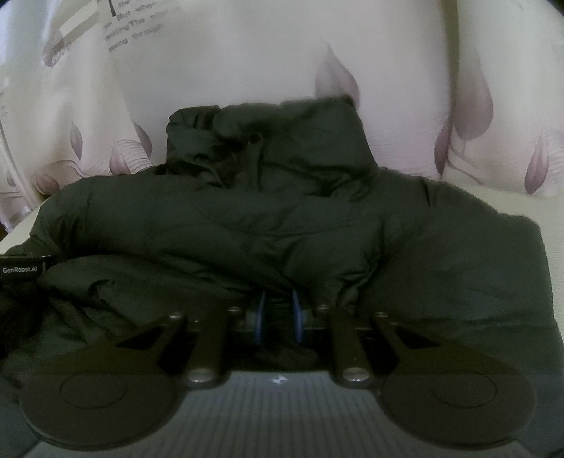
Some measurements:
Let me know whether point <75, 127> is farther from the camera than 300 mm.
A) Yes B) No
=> A) Yes
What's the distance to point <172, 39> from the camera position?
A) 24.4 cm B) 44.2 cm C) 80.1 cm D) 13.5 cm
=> A) 24.4 cm
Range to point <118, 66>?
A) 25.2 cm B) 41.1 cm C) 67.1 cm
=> A) 25.2 cm
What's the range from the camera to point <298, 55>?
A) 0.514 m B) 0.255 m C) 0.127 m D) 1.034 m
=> B) 0.255 m
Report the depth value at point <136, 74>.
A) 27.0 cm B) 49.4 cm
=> A) 27.0 cm
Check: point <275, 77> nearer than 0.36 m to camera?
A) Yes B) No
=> A) Yes
